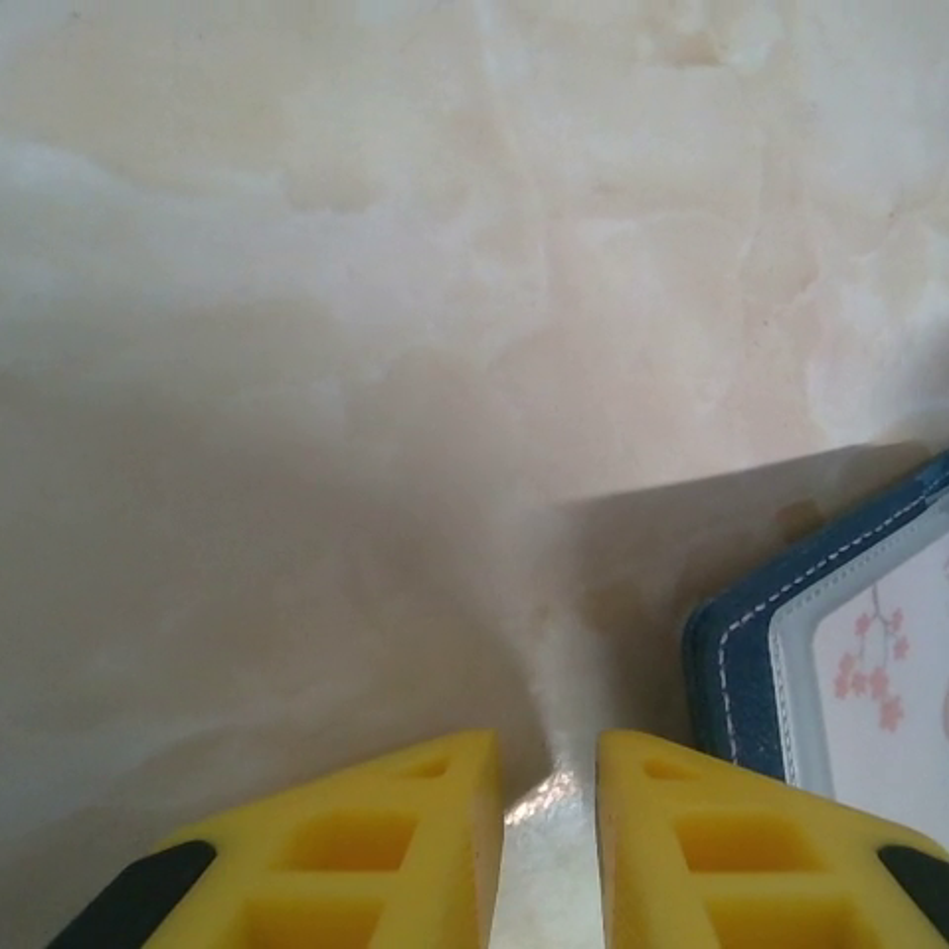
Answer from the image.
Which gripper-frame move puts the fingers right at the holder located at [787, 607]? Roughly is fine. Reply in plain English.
Reaching the holder located at [787, 607] means the fingers travel 3 centimeters to the right, 1 centimeter up and 1 centimeter forward.
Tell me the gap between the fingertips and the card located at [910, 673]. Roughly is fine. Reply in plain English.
Distance from the fingertips to the card located at [910, 673]: 6 centimeters.
